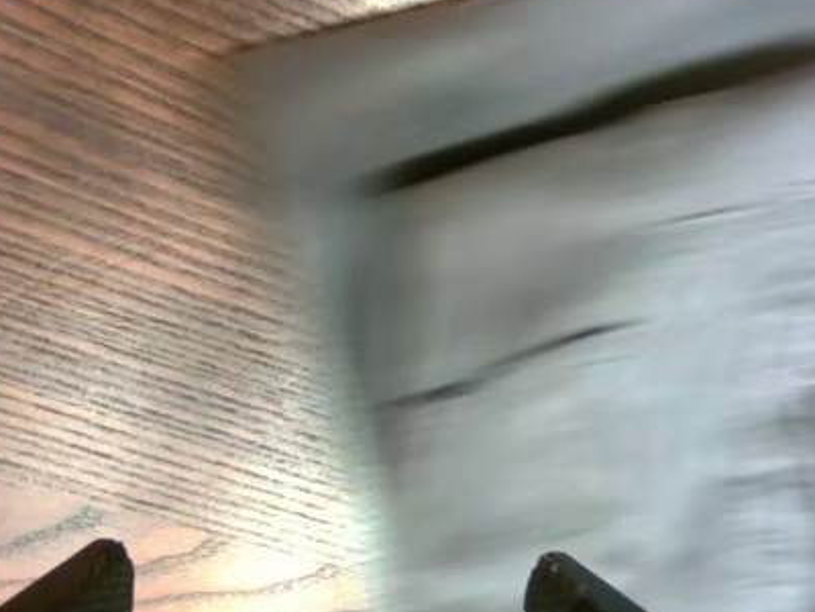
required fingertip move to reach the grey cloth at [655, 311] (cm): 7 right, 1 up, 7 forward
